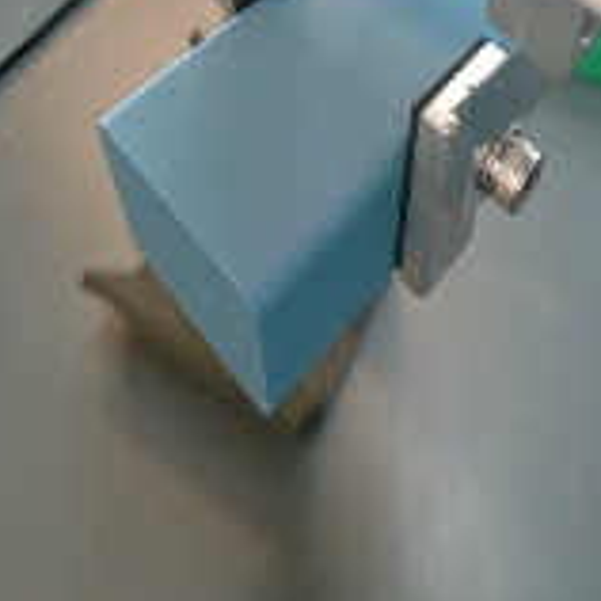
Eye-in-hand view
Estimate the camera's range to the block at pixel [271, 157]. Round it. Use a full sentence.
Seen from the camera, the block at pixel [271, 157] lies at a depth of 11 centimeters.

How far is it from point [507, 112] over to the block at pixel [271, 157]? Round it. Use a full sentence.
Between point [507, 112] and the block at pixel [271, 157], the distance is 5 centimeters.

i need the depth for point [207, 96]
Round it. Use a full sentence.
From the viewpoint of this photo, point [207, 96] is 12 centimeters away.

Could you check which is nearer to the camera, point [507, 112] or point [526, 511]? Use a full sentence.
Measured from the camera, the closer of point [507, 112] and point [526, 511] is point [507, 112].

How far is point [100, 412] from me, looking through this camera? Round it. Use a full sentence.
The distance between the lens and point [100, 412] is 29 centimeters.

